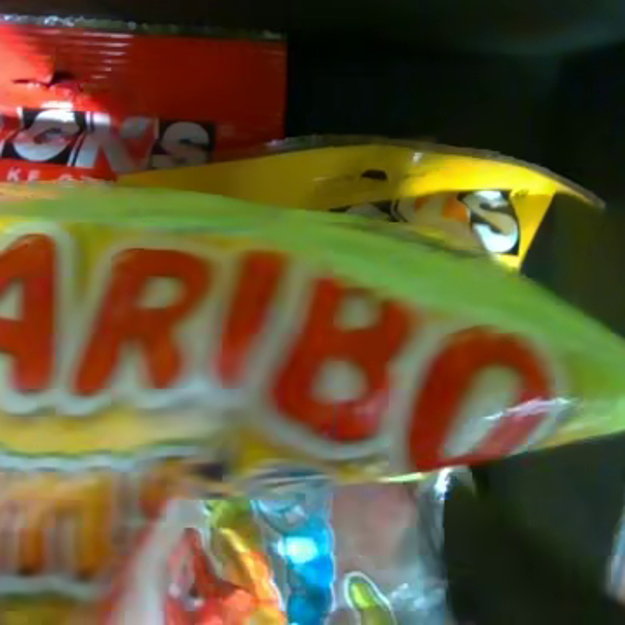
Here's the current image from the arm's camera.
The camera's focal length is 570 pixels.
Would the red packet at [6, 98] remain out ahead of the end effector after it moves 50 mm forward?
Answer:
Yes
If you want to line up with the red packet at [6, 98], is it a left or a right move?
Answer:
Hmm, left.
